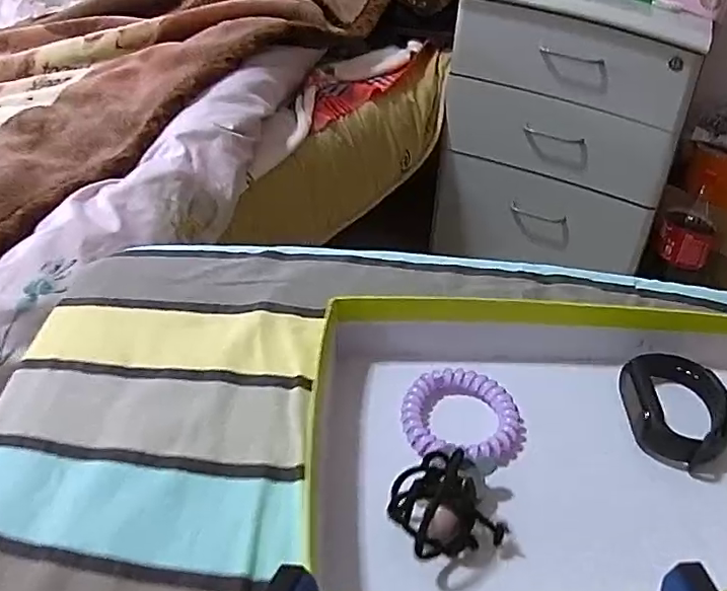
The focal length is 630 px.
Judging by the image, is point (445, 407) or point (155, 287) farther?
point (155, 287)

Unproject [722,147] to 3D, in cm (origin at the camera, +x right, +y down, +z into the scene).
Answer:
(69.9, -33.0, 108.9)

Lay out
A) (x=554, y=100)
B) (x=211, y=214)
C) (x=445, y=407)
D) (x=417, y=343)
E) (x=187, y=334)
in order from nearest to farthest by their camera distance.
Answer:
(x=445, y=407)
(x=417, y=343)
(x=187, y=334)
(x=211, y=214)
(x=554, y=100)

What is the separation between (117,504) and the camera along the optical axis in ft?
0.766

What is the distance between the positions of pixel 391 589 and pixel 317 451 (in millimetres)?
58

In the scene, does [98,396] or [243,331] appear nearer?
[98,396]

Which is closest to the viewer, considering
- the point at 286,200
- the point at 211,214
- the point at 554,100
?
the point at 211,214

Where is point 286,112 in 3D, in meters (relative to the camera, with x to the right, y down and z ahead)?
(-0.112, -0.254, 0.837)

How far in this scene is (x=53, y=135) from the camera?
0.722 m

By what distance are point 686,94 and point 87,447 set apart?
905 mm

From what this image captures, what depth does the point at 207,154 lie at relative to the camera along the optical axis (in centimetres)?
63.0

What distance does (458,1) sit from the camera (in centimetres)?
92.8

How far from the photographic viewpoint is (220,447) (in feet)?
0.846

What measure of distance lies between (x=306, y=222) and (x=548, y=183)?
0.429 m

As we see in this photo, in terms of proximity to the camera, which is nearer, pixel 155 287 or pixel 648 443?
pixel 648 443

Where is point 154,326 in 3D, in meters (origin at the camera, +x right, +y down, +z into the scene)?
(-0.113, 0.013, 0.324)

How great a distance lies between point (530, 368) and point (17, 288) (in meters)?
0.407

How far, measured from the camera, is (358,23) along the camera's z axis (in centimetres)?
99.9

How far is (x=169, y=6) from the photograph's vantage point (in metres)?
1.105

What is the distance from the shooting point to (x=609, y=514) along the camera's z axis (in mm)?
225

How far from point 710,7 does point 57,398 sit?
119.8 cm

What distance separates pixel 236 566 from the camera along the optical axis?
21.2 centimetres

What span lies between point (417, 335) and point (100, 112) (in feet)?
2.145
